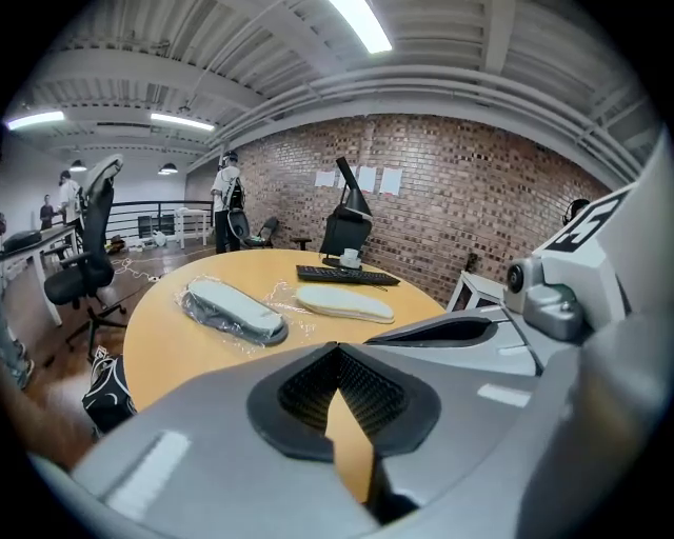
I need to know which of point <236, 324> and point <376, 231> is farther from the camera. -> point <376, 231>
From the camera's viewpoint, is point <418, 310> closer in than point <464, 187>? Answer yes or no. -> yes
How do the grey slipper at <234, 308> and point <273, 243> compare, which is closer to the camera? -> the grey slipper at <234, 308>
